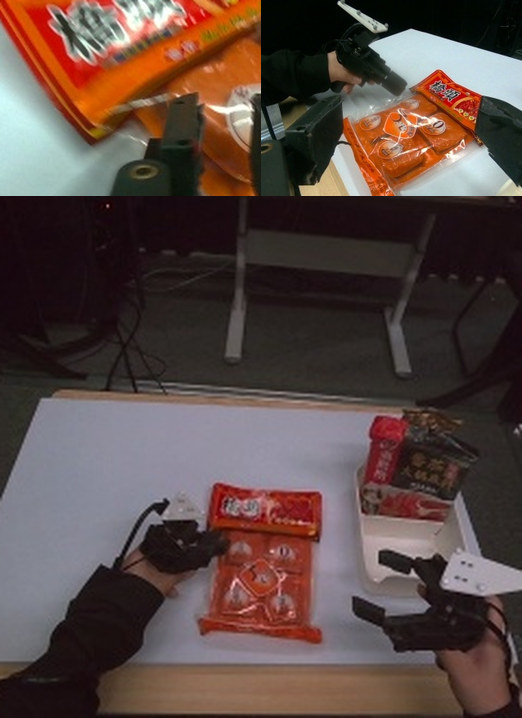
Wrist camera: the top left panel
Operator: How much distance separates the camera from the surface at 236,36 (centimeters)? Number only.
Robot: 15.7
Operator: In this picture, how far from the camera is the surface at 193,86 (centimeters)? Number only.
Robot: 13.6
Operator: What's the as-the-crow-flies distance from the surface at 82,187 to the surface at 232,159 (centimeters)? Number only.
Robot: 6.0
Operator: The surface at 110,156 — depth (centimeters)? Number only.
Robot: 13.9
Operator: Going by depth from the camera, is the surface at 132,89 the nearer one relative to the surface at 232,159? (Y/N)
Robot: N
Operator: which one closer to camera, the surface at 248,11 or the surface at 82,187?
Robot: surface at 82,187
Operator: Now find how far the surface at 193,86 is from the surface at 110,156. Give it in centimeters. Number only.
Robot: 4.6
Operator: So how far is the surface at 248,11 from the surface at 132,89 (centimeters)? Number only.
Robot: 8.3
